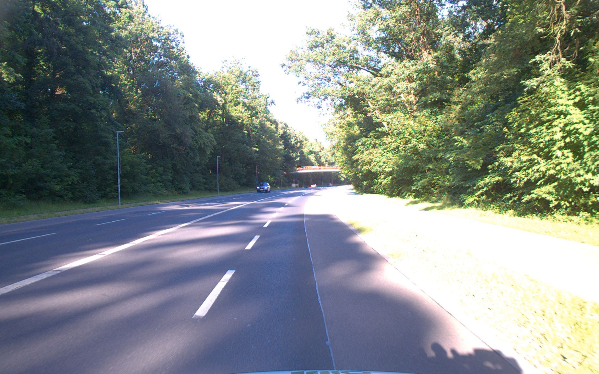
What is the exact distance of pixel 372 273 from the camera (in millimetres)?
8946

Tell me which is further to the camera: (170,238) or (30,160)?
(30,160)

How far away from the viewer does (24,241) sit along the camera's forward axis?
1296cm

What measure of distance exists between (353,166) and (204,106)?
20640mm

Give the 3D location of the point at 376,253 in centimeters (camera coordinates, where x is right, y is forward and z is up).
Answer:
(167, 1167, -153)

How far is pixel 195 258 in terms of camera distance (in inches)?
417

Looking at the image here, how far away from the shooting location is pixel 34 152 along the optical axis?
2977 centimetres

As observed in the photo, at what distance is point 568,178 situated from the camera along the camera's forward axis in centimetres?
1526

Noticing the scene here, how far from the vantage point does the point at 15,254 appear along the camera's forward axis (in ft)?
35.1

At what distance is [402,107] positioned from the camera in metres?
38.8

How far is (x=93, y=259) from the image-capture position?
1007 cm

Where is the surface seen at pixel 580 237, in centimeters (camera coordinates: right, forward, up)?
(718, 1312, -132)

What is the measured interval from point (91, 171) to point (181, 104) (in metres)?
18.6

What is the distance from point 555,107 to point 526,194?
526 cm

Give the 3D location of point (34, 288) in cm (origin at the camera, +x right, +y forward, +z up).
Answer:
(-395, 738, -146)

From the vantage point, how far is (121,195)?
46868mm

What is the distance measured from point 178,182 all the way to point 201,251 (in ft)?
171

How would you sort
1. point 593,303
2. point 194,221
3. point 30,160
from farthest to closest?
point 30,160
point 194,221
point 593,303

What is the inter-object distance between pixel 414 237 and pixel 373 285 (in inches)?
233

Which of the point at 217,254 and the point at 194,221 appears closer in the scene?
the point at 217,254

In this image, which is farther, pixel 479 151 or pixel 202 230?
pixel 479 151

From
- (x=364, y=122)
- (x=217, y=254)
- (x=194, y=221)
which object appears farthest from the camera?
(x=364, y=122)

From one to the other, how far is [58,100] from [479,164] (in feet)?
94.4
